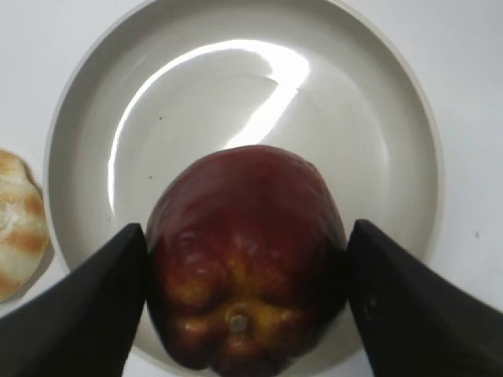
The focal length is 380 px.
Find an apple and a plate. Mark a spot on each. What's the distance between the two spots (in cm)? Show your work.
Apple: pixel (246, 251), depth ≈ 9.4 cm
Plate: pixel (377, 133), depth ≈ 20.6 cm
Gap in the image plane ≈ 7.9 cm
Depth gap = 20.6 − 9.4 = 11.2 cm
Total distance = √(gap in the image plane² + depth gap²) = √(7.9² + 11.2²) = 13.7 cm
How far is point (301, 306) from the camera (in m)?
0.097
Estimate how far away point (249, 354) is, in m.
0.095
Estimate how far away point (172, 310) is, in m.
0.096
